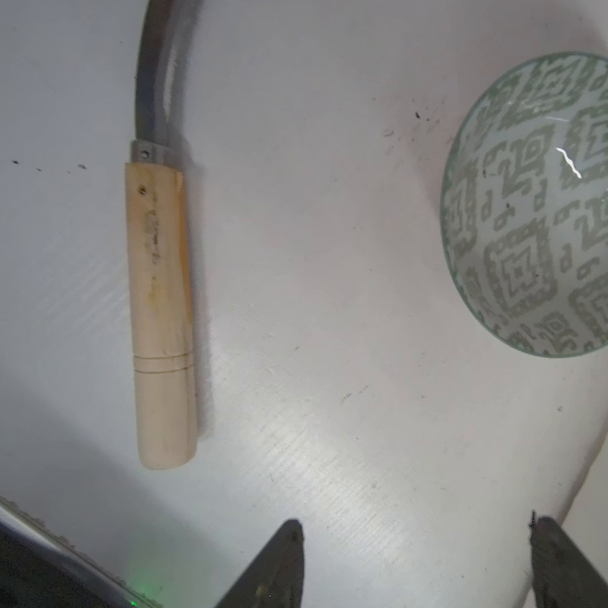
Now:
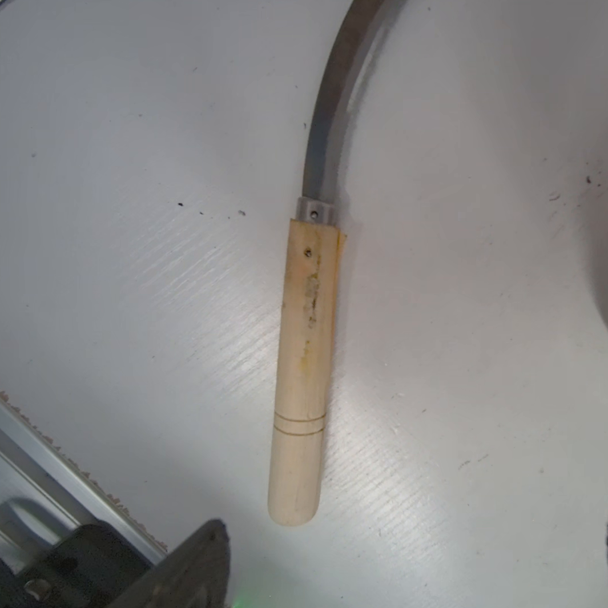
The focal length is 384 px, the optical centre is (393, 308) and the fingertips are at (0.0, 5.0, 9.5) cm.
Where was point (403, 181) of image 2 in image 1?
[241, 125]
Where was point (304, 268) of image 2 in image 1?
[140, 206]
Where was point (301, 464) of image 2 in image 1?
[163, 403]
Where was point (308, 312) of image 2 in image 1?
[150, 248]
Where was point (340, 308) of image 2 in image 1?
[197, 252]
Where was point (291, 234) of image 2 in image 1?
[127, 177]
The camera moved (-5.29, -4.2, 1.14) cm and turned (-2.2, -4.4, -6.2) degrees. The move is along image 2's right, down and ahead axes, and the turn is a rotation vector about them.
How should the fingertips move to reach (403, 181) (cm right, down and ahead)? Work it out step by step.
Match in image 1: (241, 125)
Lens distortion: small
Without the rotation = (241, 125) rotated by (2.2, 4.4, 6.2) degrees = (293, 98)
Parallax in x = 293 - 403 = -110 px
Pixels from centre = 293 - 393 = -100 px
Depth = (focal length * move right - pixels from centre * move ahead) / parallax = (384 * (-5.29) - (-100) * 1.14) / (-110) = (-2031.36 - (-114)) / (-110) = -1917.36 / (-110) = 17.4 cm
Right of the camera: about 0.5 cm
Down from the camera: about -5.5 cm
From the fingertips = (right, down, depth) - fingertips = (0.5, -5.5, 17.4) - (0.0, 5.0, 9.5) = (0.5, -10.5, 7.9) cm
Would closing now pinch that exact spot? no
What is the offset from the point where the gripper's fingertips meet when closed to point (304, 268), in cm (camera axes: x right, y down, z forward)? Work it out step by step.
Match in image 1: (140, 206)
Lens distortion: small
Without the rotation = (140, 206) rotated by (2.2, 4.4, 6.2) degrees = (190, 171)
Parallax in x = 190 - 304 = -114 px
Pixels from centre = 190 - 393 = -203 px
Depth = (focal length * move right - pixels from centre * move ahead) / parallax = (384 * (-5.29) - (-203) * 1.14) / (-114) = (-2031.36 - (-231.42)) / (-114) = -1799.94 / (-114) = 15.8 cm
Right of the camera = (x - centre x) * depth / focal length = (304 - 393) * 15.8 / 384 = -3.7 cm
Down from the camera = (y - centre y) * depth / focal length = (268 - 308) * 15.8 / 384 = -1.6 cm
From the fingertips = (right, down, depth) - fingertips = (-3.7, -1.6, 15.8) - (0.0, 5.0, 9.5) = (-3.7, -6.6, 6.3) cm
Would closing now pinch that exact spot? no
